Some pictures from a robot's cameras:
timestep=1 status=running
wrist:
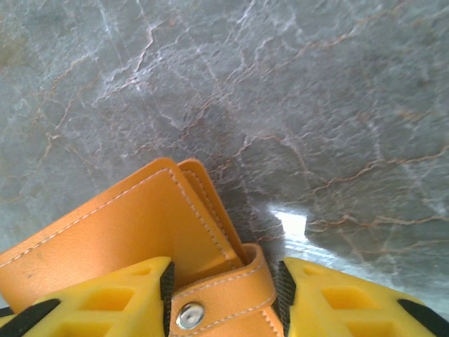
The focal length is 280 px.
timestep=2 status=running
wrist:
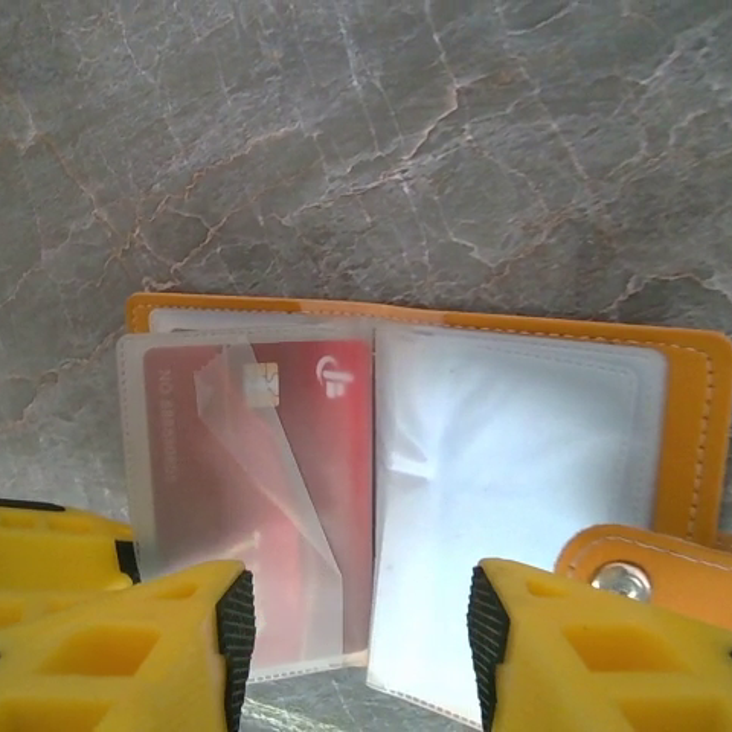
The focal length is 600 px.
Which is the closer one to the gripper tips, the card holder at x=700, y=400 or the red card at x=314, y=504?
The red card.

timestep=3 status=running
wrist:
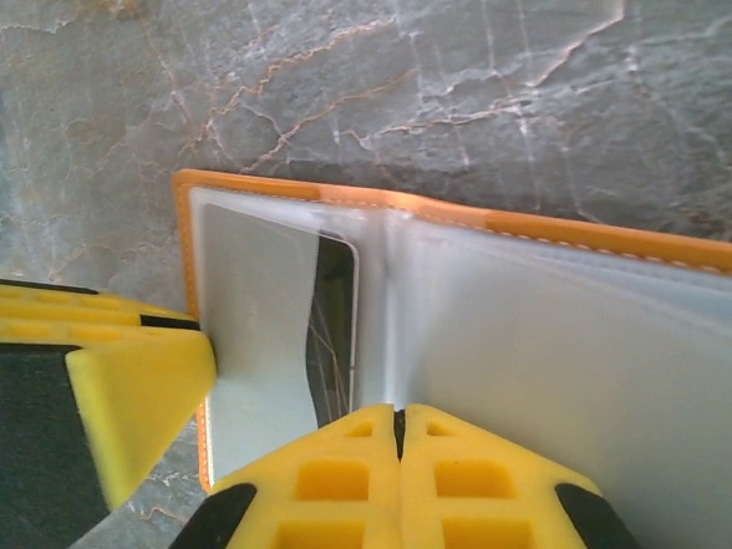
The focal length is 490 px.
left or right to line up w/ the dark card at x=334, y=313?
Left.

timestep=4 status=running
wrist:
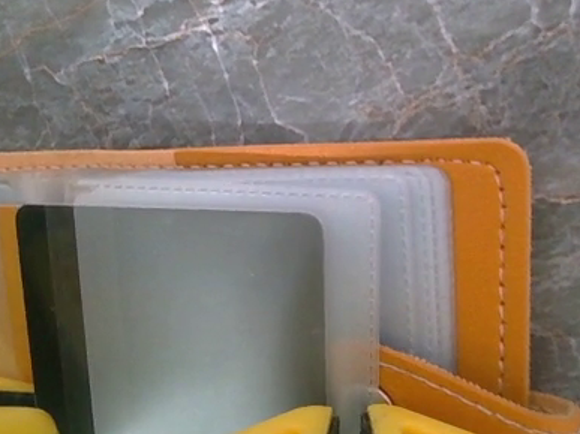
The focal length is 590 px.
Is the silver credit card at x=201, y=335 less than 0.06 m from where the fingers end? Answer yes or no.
Yes.

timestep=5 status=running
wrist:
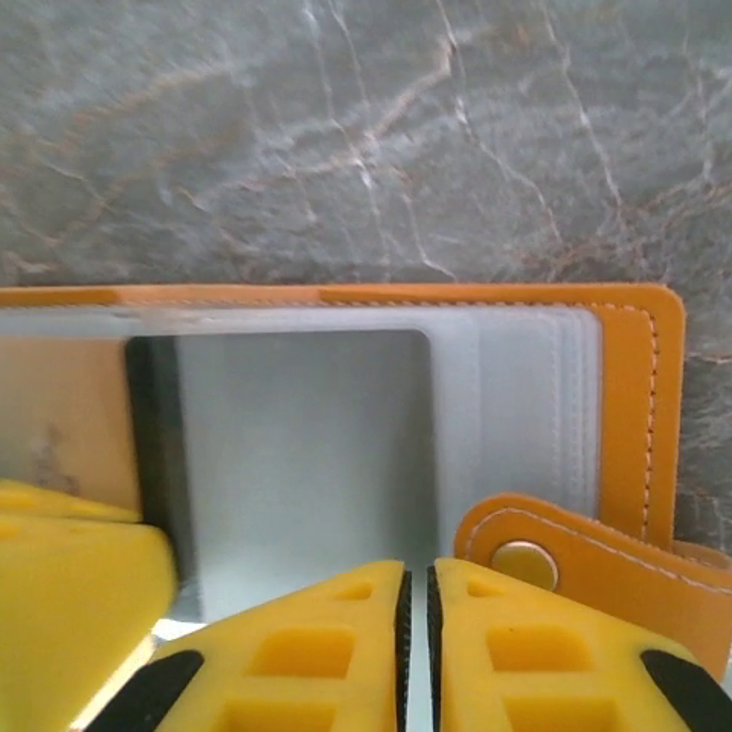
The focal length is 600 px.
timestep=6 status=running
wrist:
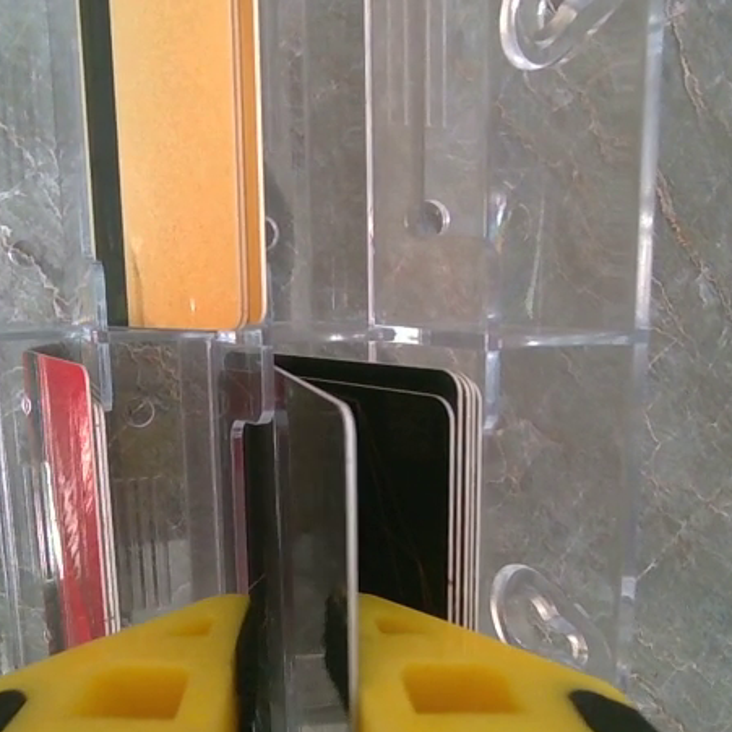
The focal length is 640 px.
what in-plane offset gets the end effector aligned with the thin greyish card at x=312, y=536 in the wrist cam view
Right: 0.002 m, up: 0.017 m.

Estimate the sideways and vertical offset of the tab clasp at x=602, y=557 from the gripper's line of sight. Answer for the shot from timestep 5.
Right: 0.025 m, up: 0.012 m.

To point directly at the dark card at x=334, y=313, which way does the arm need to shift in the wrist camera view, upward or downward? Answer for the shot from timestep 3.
Up.

